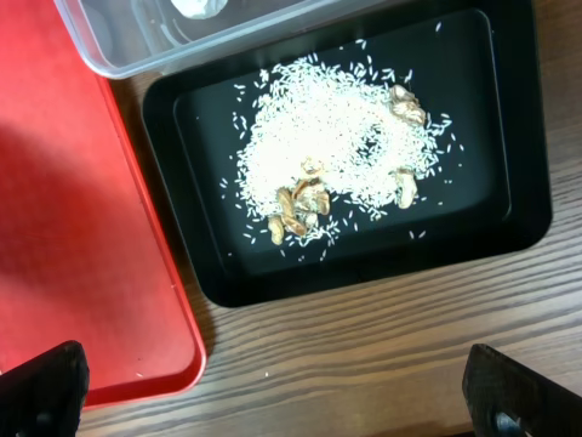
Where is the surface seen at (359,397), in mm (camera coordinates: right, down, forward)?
(66, 172, 380)

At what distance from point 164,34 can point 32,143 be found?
153mm

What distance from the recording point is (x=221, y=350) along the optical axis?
1.238 ft

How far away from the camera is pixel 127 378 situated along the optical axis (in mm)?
393

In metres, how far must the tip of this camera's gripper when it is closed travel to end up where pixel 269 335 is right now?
0.285

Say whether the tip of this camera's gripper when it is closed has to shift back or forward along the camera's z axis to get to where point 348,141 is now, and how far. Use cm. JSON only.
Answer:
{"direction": "forward", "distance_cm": 21.8}

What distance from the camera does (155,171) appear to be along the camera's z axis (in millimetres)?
331

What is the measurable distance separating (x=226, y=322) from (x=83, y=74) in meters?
0.248

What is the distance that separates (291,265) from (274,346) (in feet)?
0.280

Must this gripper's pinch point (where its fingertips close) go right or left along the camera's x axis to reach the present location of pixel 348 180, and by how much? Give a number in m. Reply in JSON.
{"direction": "right", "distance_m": 0.051}

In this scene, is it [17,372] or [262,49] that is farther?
[262,49]

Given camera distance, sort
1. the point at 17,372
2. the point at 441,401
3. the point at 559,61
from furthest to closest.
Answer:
the point at 441,401
the point at 559,61
the point at 17,372

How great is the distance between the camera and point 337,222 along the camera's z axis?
333 mm

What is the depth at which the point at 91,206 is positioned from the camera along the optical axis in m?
0.345

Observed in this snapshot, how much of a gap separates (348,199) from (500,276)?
5.70 inches

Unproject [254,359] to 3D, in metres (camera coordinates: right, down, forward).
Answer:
(-0.036, 0.136, 0.378)

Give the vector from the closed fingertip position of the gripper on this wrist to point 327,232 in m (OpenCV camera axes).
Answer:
(0.035, -0.023, 0.241)

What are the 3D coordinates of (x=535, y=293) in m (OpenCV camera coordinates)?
(0.207, 0.063, 0.340)

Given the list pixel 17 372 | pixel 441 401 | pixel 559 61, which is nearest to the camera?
pixel 17 372

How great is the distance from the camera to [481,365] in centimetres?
8.9

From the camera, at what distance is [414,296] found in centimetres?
34.9

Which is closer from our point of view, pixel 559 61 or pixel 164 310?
pixel 559 61

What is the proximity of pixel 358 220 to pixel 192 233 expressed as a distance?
0.139m

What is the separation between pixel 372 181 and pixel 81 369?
266mm

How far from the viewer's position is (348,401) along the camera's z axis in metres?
0.382

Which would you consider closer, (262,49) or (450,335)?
(262,49)

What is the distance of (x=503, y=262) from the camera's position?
13.18 inches
